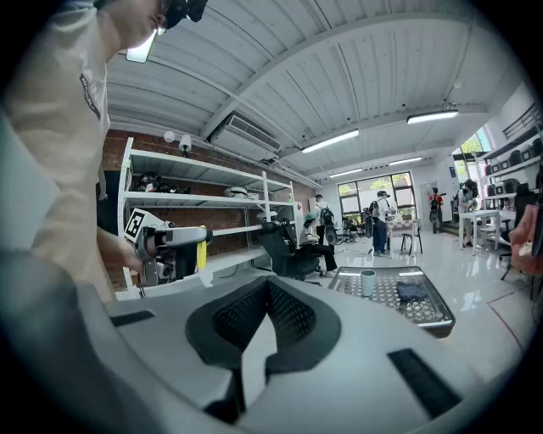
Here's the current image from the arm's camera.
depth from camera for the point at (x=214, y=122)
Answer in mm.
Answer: 1639 mm
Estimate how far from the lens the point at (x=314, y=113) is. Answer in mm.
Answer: 1860 mm
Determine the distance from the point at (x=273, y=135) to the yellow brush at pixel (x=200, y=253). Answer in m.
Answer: 2.933 m
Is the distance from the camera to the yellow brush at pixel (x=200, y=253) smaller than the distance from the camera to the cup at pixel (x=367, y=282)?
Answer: Yes
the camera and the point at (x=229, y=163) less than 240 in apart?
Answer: Yes
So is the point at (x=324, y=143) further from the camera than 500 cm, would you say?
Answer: No
